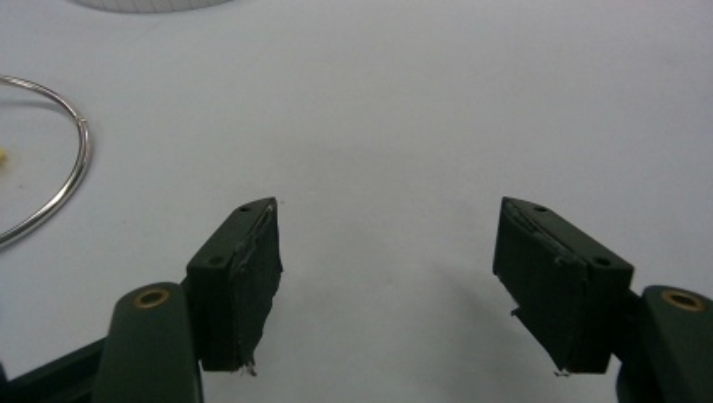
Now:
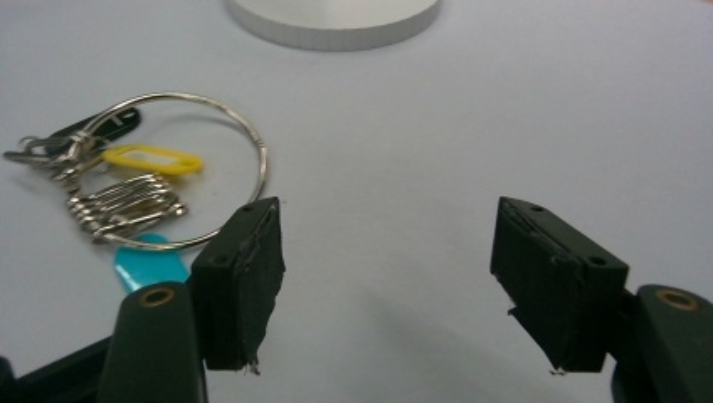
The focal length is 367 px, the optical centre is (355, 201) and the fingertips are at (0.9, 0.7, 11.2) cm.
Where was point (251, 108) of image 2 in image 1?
[74, 85]
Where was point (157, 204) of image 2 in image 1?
out of view
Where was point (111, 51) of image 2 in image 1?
out of view
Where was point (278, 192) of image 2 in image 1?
[104, 179]
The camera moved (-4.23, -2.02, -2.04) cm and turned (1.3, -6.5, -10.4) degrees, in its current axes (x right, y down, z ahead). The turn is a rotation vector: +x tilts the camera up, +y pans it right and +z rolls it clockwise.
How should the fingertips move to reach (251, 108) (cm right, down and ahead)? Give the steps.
Match in image 1: (74, 85)
Lens distortion: small
Corrected for the turn = (74, 85) rotated by (-1.3, 6.5, 10.4) degrees = (159, 61)
Disparity in x = 159 - 251 = -92 px
Pixels from centre = 159 - 355 = -196 px
Depth = (focal length * move right - pixels from centre * move ahead) / disparity = (367 * (-4.23) - (-196) * (-2.04)) / (-92) = (-1552.41 - 399.84) / (-92) = -1952.25 / (-92) = 21.2 cm
Right of the camera = (x - centre x) * depth / focal length = (251 - 355) * 21.2 / 367 = -6.0 cm
Down from the camera = (y - centre y) * depth / focal length = (108 - 201) * 21.2 / 367 = -5.4 cm
From the fingertips = (right, down, depth) - fingertips = (-6.0, -5.4, 21.2) - (0.9, 0.7, 11.2) = (-6.9, -6.1, 10.0) cm
Would closing now pinch that exact spot? no
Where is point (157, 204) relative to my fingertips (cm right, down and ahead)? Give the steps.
Match in image 1: out of view, so can't triangulate
Estimated depth ≈ 16.0 cm
Right of the camera = (x - centre x) * depth / focal length = (157 - 355) * 16.0 / 367 = -8.6 cm
Down from the camera = (y - centre y) * depth / focal length = (204 - 201) * 16.0 / 367 = 0.1 cm
From the fingertips = (right, down, depth) - fingertips = (-8.6, 0.1, 16.0) - (0.9, 0.7, 11.2) = (-9.5, -0.6, 4.8) cm
Would closing now pinch that exact spot? no
